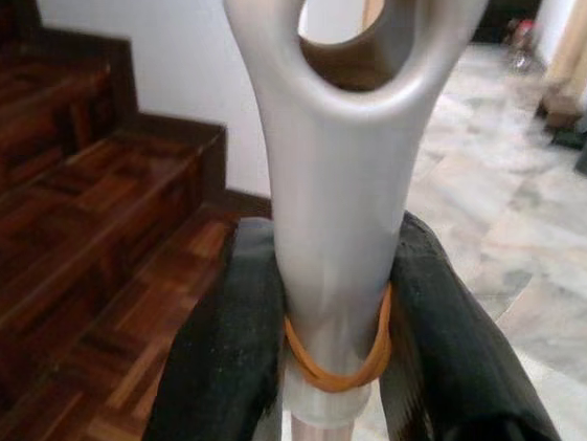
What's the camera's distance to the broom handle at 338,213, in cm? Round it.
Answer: about 6 cm
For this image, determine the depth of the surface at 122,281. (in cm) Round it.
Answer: about 87 cm
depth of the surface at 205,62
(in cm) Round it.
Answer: about 90 cm
